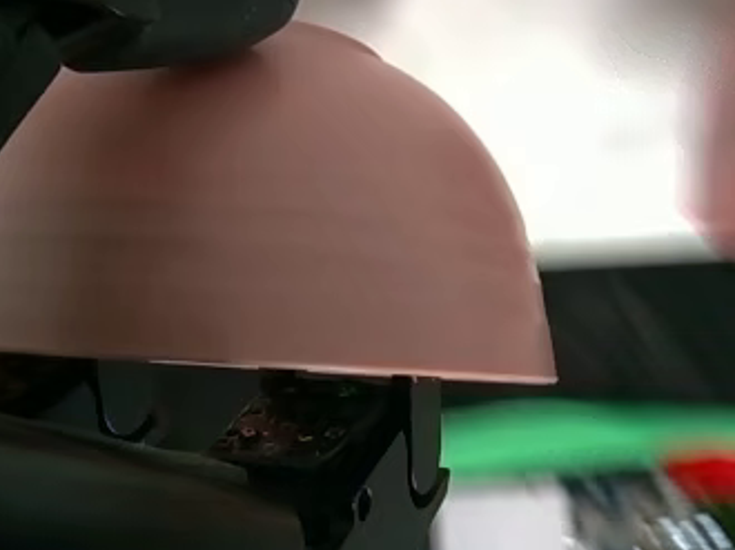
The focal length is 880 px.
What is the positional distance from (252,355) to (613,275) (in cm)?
79.3

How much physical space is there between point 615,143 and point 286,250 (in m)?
0.271

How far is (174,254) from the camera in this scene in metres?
0.101

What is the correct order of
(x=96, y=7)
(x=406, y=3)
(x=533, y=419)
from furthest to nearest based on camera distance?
(x=533, y=419) → (x=406, y=3) → (x=96, y=7)

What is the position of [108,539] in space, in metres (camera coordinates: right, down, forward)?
(-0.020, 0.021, 0.067)

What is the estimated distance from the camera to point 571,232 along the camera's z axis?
1.602 feet

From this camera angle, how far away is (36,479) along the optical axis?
0.210 ft

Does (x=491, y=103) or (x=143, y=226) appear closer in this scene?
(x=143, y=226)

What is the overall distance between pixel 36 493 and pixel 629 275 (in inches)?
33.04

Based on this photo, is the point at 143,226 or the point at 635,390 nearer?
the point at 143,226

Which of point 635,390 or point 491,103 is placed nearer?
point 491,103

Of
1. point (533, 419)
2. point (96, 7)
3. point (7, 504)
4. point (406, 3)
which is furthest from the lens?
point (533, 419)

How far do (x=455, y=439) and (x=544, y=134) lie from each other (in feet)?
1.989

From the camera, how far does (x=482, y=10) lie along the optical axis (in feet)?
0.767

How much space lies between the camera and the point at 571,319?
84.1 centimetres

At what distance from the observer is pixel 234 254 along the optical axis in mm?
102

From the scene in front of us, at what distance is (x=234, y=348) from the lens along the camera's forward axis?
9.9 centimetres

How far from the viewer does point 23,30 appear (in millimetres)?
79

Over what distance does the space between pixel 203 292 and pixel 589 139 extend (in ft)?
0.877

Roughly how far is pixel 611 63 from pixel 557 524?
1.843 metres

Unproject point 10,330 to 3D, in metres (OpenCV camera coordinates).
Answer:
(-0.042, 0.007, 0.101)

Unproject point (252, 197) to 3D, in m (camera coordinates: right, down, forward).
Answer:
(-0.014, -0.009, 0.105)

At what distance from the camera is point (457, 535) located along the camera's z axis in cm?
195.0
